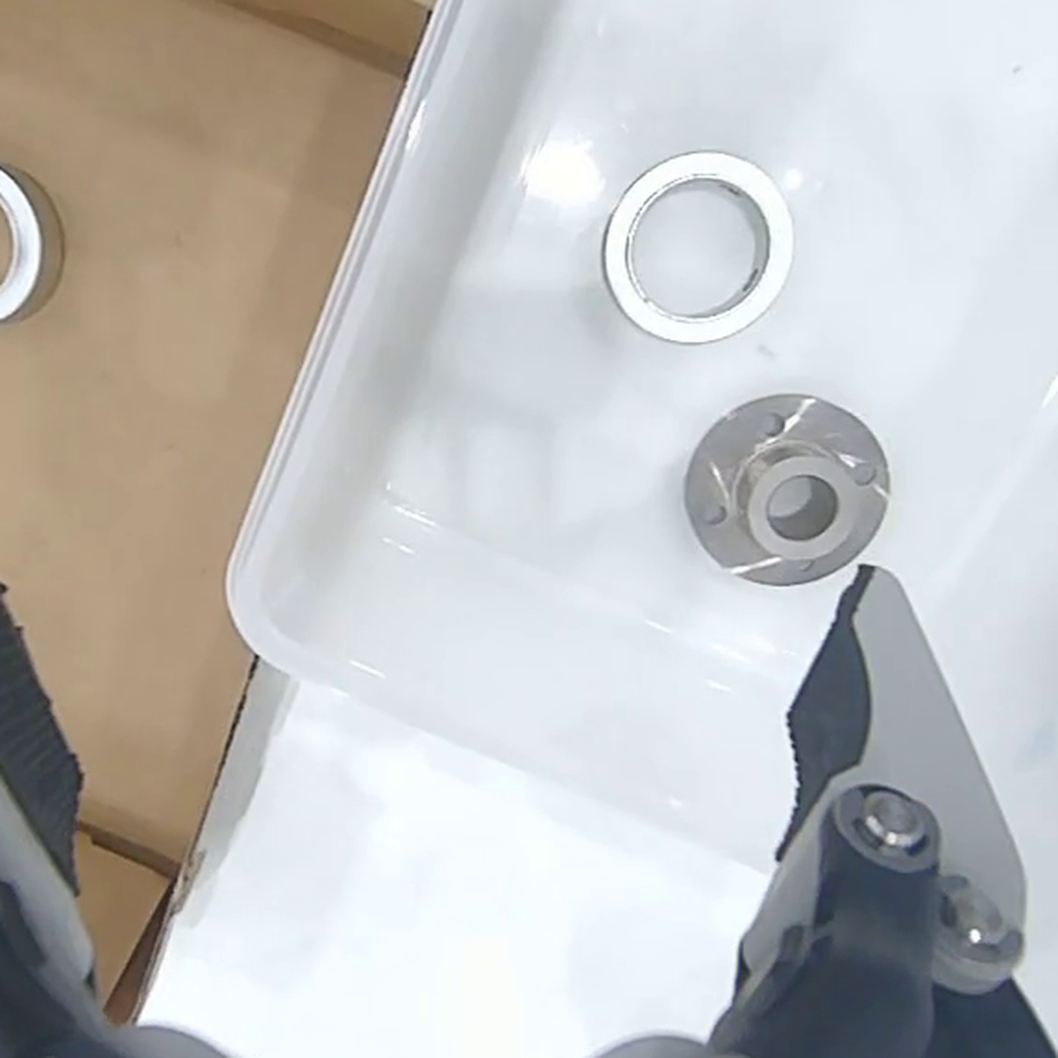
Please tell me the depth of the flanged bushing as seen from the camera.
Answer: 241 mm
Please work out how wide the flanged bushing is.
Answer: 55 mm
